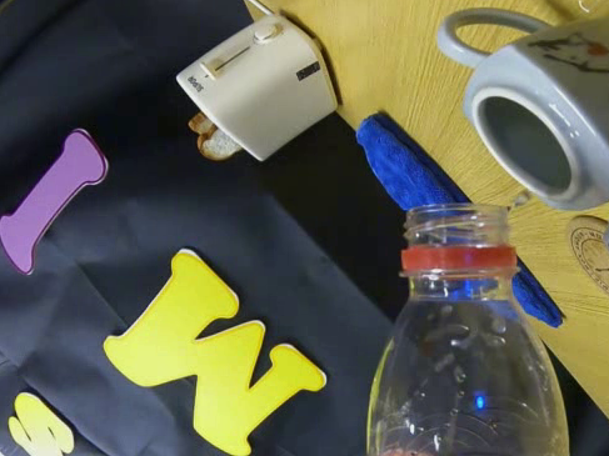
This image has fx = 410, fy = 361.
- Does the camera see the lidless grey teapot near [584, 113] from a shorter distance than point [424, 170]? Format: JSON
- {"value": true}
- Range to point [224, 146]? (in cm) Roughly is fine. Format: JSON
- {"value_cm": 62}
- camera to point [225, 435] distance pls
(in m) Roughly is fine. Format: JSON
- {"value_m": 0.64}
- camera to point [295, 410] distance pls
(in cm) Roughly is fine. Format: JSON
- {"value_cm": 61}
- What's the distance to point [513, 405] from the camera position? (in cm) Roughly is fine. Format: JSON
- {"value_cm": 7}
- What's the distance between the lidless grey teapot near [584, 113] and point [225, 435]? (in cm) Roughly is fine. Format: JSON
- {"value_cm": 75}
